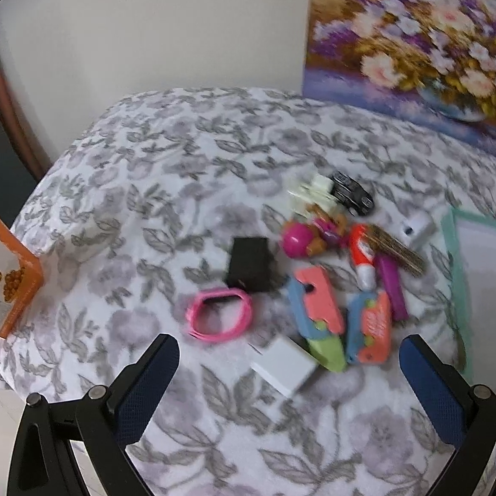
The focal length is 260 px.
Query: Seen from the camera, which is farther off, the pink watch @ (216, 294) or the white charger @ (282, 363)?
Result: The pink watch
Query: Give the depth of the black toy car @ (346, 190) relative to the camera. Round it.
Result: 31 cm
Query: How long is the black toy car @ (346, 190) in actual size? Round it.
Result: 7 cm
